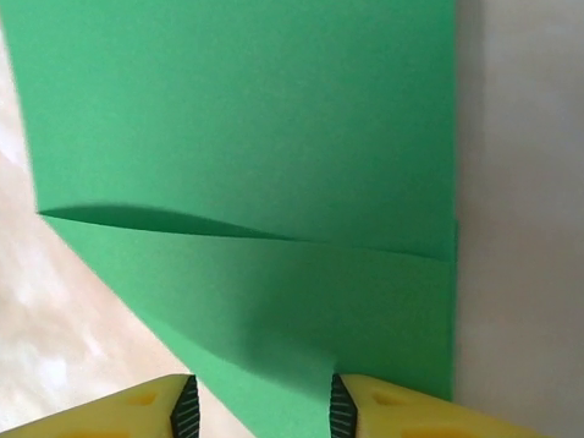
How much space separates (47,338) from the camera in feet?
0.438

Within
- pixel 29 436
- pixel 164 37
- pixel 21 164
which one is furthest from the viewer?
pixel 21 164

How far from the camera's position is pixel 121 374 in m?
0.124

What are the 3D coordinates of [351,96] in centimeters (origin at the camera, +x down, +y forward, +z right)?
(-1.9, 7.6, 0.9)

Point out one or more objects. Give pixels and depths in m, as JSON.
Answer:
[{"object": "green paper", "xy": [240, 100], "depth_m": 0.084}]

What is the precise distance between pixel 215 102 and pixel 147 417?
54mm

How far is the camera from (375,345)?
0.287 ft

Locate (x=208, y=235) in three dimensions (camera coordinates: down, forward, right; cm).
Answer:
(0.3, 9.5, -1.7)

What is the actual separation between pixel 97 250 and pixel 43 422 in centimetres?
4.9

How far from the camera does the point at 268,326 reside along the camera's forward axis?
0.096 metres

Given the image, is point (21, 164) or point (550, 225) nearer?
point (550, 225)

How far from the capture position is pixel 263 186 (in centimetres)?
8.7

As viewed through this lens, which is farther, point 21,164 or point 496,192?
point 21,164

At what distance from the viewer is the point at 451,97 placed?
2.81 inches

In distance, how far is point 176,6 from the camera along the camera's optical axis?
8.3 cm

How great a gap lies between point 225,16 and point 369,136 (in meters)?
0.032

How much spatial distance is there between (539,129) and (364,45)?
0.028 meters

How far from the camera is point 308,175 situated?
0.272 ft
